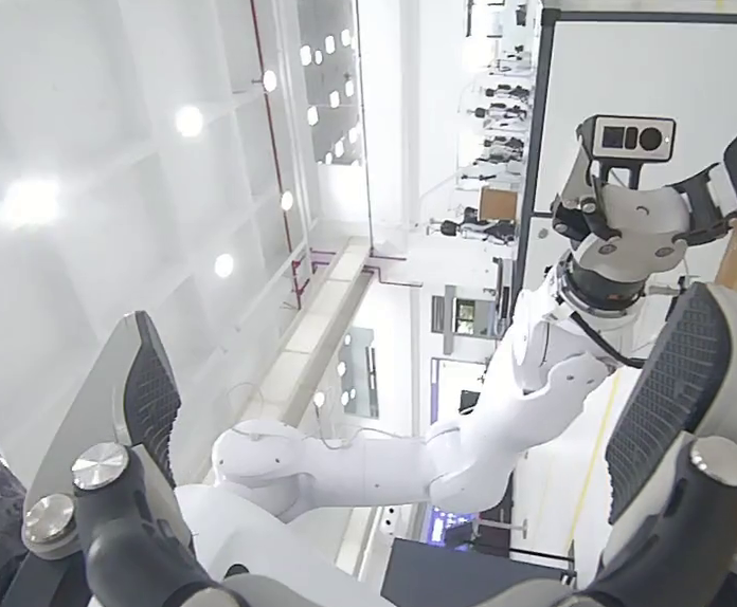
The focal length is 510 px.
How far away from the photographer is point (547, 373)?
479mm

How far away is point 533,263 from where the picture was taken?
98.3cm

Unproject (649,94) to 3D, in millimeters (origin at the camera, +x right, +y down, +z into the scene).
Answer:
(461, -335, 783)

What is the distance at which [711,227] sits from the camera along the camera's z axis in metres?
0.315

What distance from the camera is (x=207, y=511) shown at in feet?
1.753

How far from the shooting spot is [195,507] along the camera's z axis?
54.3 cm

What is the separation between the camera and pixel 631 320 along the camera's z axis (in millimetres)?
410

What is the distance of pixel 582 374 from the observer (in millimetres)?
463

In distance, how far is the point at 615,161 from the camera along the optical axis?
15.69 inches

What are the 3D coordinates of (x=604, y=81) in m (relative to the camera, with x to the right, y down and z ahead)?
(0.384, -0.355, 0.785)

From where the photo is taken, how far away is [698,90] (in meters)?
0.764
